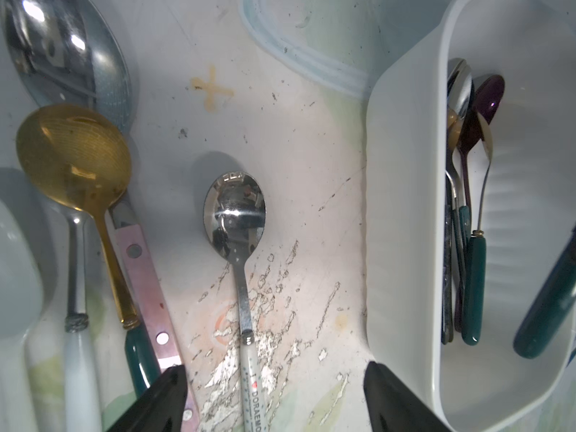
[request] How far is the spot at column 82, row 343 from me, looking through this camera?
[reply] Approximately 0.105m
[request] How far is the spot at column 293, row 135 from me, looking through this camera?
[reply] Approximately 0.161m
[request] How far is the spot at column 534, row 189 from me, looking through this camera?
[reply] Approximately 0.209m
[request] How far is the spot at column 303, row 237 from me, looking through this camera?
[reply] Approximately 0.166m
